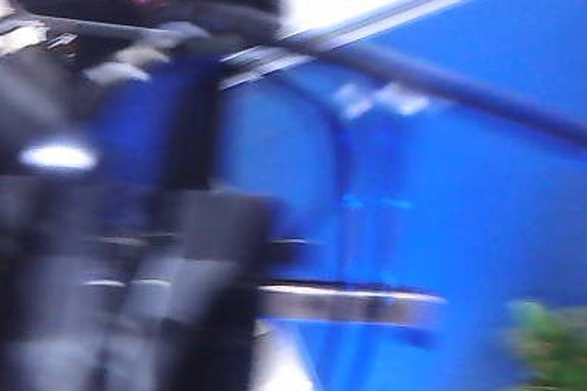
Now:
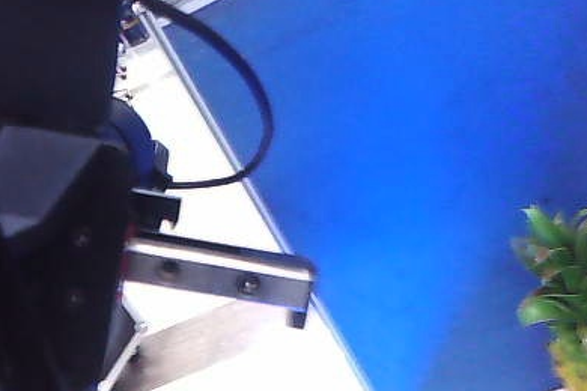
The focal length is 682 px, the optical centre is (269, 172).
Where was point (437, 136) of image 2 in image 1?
[441, 223]
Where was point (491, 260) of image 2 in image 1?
[480, 346]
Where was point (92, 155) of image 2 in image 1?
moved
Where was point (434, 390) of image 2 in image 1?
out of view
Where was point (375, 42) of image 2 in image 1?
[393, 131]
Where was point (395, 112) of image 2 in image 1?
[404, 197]
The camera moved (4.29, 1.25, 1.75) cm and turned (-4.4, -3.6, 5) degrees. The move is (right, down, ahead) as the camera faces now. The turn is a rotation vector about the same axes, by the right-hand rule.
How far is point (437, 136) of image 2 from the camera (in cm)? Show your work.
Same point in image 1: (441, 223)
Lens distortion: small
With the camera's turn undone = (441, 223) rotated by (4.4, 3.6, -5) degrees = (489, 154)
Parallax in x = 489 - 437 = 52 px
Pixels from centre = 489 - 269 = 220 px
Depth = (focal length * move right - pixels from centre * move ahead) / parallax = (682 * 4.29 - 220 * 1.75) / 52 = (2925.78 - 385) / 52 = 2540.78 / 52 = 48.9 cm
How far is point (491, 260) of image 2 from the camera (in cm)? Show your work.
Same point in image 1: (480, 346)
Lens distortion: small
With the camera's turn undone = (480, 346) rotated by (4.4, 3.6, -5) degrees = (537, 274)
Parallax in x = 537 - 491 = 46 px
Pixels from centre = 537 - 269 = 268 px
Depth = (focal length * move right - pixels from centre * move ahead) / parallax = (682 * 4.29 - 268 * 1.75) / 46 = (2925.78 - 469) / 46 = 2456.78 / 46 = 53.4 cm
